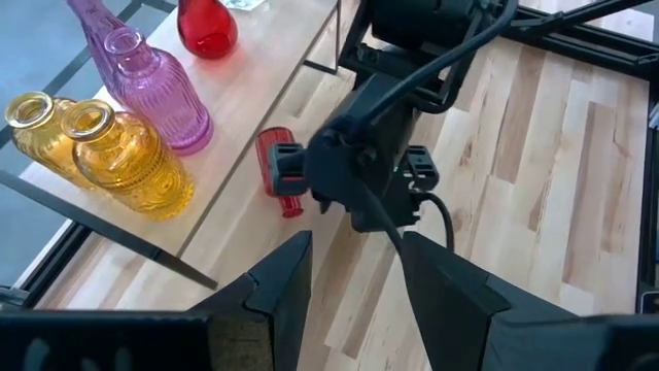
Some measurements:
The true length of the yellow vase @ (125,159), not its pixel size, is 12.8 cm.
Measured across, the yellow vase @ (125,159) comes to 5.9 cm.
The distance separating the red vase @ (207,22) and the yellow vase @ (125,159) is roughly 21.5 cm.
